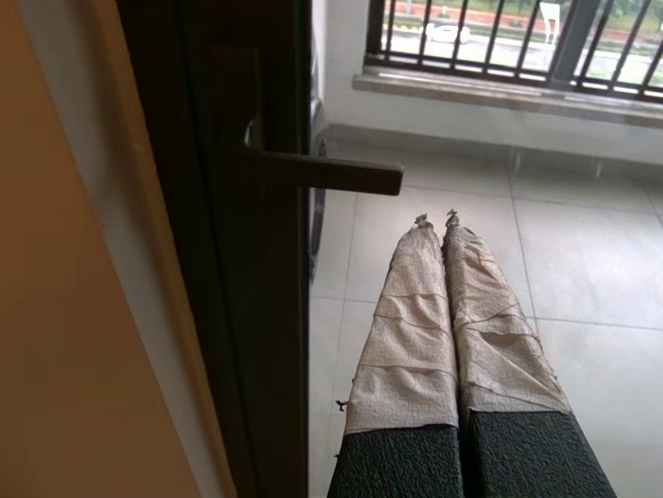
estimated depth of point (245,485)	0.90m.
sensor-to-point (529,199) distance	2.17m.
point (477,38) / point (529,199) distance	0.73m.
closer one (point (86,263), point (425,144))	Point (86,263).
